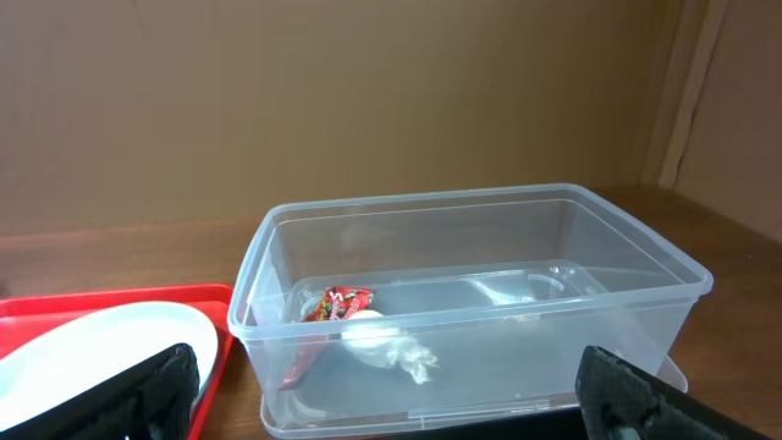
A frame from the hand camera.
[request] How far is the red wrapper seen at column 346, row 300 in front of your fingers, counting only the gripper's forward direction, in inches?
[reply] 9.8in
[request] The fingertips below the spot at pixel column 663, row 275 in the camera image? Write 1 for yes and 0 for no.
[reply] 1
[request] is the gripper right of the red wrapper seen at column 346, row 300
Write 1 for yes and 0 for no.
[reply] 1
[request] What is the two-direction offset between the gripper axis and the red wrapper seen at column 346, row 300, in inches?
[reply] 1.7in left and 6.4in down
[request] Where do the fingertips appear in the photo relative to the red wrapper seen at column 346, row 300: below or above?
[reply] below
